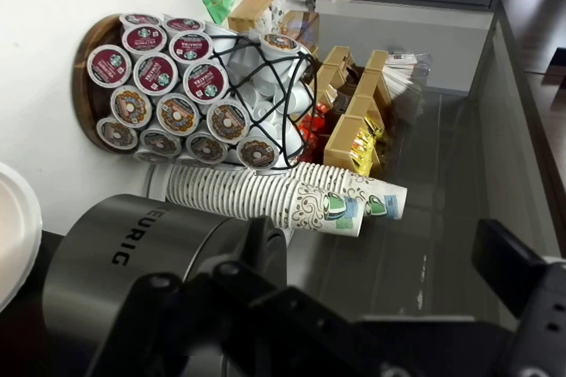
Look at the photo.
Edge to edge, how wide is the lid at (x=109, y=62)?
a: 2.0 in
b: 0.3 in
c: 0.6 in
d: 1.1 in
a
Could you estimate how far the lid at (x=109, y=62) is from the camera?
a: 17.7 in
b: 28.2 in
a
